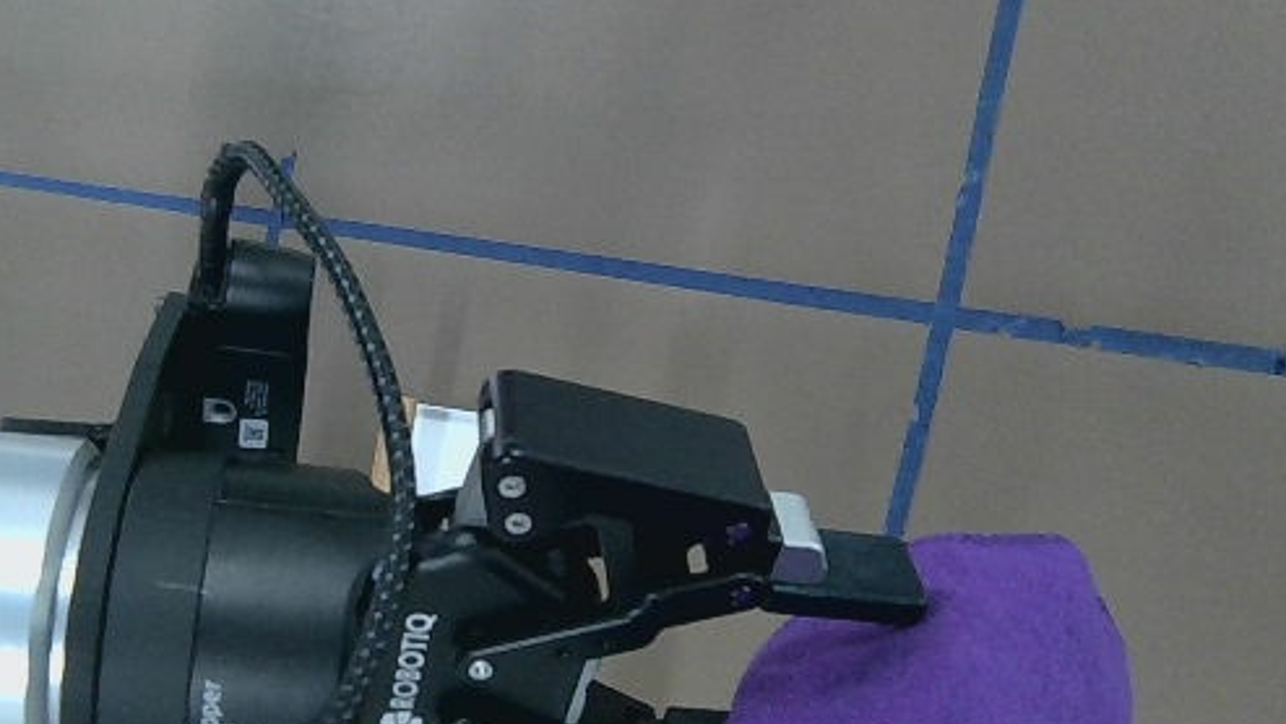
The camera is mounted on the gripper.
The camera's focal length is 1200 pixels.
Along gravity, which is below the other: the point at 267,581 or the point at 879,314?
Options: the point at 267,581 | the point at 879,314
the point at 879,314
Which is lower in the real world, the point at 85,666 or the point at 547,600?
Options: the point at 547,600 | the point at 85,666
the point at 547,600
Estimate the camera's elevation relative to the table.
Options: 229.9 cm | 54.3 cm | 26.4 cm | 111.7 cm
54.3 cm
